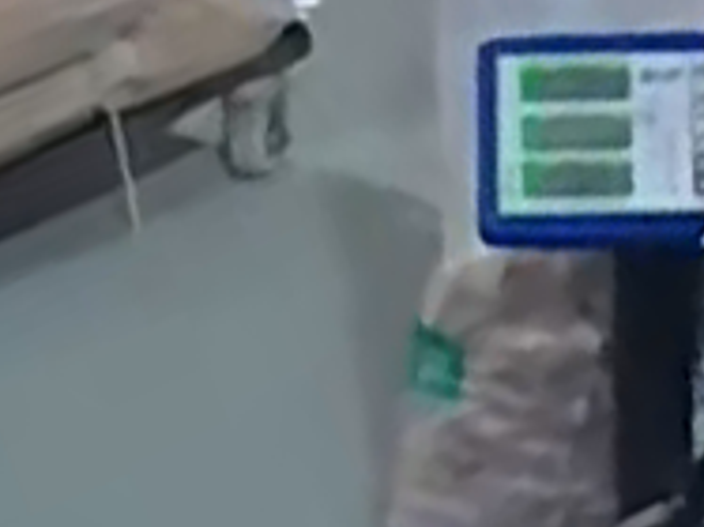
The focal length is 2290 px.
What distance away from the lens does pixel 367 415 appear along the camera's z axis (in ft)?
6.19

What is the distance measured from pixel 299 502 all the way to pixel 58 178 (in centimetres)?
91.8

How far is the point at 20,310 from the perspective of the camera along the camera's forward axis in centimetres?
241.5

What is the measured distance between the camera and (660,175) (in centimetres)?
155.5

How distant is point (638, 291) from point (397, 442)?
235 millimetres

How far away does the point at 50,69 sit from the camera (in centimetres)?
243.5

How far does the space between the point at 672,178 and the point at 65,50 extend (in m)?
1.03

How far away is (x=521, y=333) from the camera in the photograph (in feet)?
5.87

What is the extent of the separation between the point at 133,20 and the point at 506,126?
42.21 inches

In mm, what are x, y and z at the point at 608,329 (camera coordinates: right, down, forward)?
(198, 51, 1763)

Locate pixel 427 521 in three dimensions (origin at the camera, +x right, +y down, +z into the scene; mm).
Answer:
(61, 209, 1845)

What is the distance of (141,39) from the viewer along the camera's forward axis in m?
2.52

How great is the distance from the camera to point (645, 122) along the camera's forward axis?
5.072ft

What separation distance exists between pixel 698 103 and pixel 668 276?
8.67 inches

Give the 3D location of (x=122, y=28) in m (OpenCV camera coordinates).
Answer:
(-0.244, -0.251, 2.475)

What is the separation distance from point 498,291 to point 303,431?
211mm

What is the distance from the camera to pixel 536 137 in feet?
5.02

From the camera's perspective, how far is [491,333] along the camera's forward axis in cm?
179.0
